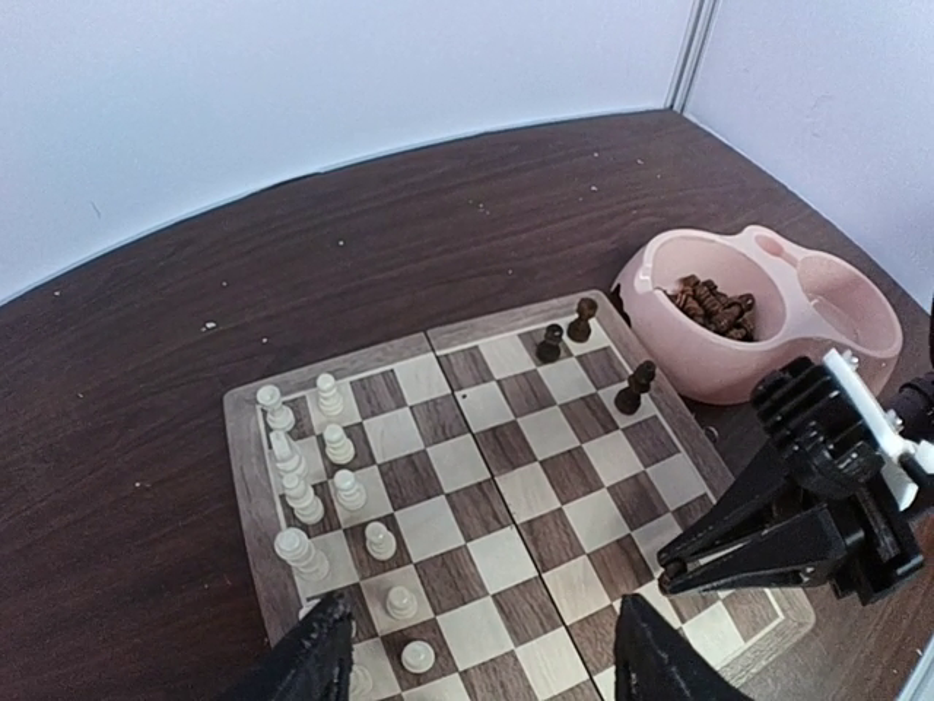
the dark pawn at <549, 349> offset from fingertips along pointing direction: 233 mm.
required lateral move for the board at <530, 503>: Right.
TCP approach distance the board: 147 mm.
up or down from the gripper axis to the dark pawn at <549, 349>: Down.
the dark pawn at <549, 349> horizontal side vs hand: Right.
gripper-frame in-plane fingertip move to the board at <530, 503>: Right 25 mm; down 92 mm.
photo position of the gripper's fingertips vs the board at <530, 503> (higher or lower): Lower.
